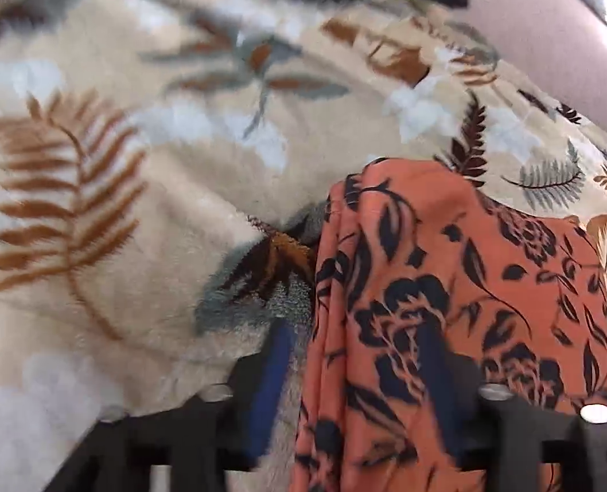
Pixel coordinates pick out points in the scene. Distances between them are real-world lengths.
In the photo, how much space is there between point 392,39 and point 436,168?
25.5 centimetres

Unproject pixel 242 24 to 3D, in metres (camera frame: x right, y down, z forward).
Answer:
(-0.060, -0.193, 0.264)

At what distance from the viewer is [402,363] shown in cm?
14.5

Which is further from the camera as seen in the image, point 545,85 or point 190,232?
point 545,85

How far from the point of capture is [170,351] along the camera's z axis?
0.150 metres

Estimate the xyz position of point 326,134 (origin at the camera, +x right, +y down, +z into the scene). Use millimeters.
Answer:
(15, -82, 248)

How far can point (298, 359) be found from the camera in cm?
17.2

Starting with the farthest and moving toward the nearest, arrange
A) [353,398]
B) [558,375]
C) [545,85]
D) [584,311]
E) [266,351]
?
[545,85]
[584,311]
[558,375]
[353,398]
[266,351]

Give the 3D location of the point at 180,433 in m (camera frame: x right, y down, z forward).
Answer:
(-0.028, 0.041, 0.067)

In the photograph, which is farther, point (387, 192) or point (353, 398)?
point (387, 192)

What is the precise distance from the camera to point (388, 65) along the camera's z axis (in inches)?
12.13

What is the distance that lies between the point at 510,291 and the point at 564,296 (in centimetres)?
5.6

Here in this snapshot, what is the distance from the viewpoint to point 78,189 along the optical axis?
0.556ft

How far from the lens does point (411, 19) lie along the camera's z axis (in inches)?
14.97

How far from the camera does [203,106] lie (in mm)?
218

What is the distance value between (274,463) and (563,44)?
64.7cm

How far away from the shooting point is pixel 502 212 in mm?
213

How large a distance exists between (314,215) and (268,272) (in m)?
0.050

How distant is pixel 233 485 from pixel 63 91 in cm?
26.4

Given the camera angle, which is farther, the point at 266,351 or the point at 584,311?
the point at 584,311

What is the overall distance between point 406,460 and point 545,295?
139 millimetres

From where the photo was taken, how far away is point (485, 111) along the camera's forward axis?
1.126 ft

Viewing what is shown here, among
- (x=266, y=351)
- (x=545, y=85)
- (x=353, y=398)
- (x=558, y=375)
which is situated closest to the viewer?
(x=266, y=351)
